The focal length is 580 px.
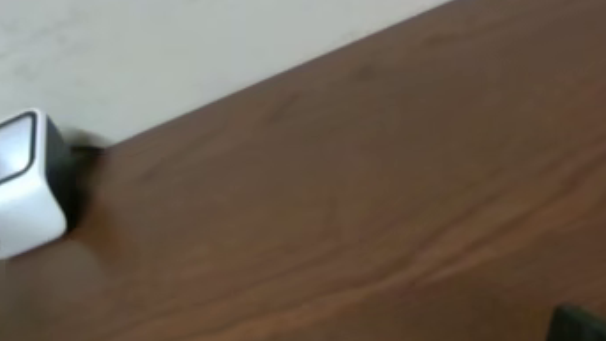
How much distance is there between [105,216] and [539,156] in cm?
34.8

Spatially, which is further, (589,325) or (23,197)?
(23,197)

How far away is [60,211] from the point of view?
1.575 ft

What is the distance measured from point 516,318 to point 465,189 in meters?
0.10

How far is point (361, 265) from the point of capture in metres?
0.34

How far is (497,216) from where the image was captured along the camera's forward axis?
336mm

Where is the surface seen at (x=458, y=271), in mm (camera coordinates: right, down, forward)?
(81, 53, 314)

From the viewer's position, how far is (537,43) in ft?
1.54

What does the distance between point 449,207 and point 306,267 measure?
3.66 inches

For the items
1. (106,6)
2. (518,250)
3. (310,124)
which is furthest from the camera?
(106,6)

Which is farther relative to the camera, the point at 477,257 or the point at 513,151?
the point at 513,151

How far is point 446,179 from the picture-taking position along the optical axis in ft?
1.23

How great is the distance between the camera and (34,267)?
471 millimetres

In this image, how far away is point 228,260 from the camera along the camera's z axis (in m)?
0.39

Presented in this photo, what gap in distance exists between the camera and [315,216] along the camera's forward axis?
393 mm

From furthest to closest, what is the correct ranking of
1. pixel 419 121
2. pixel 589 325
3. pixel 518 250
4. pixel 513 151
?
pixel 419 121 → pixel 513 151 → pixel 518 250 → pixel 589 325

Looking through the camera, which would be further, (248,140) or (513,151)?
(248,140)

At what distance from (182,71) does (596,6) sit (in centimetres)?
37.5

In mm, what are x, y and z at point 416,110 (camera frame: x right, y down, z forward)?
(85, -47, 454)

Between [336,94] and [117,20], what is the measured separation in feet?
0.75

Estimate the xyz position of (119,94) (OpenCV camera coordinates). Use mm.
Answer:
(-196, -81, 591)

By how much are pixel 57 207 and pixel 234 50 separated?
0.23m

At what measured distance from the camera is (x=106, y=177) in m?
0.56
